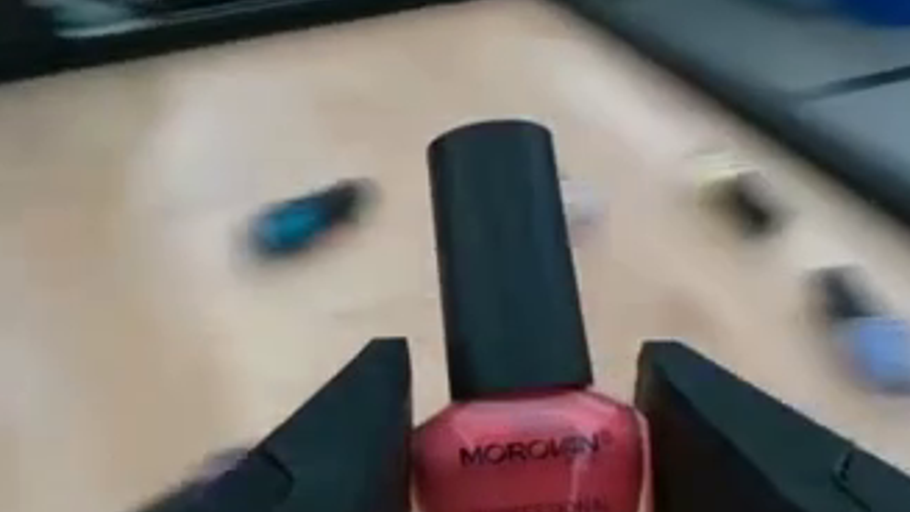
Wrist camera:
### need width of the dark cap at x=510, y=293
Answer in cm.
1.4 cm

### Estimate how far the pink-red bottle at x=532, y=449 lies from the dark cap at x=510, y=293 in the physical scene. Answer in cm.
1.7 cm

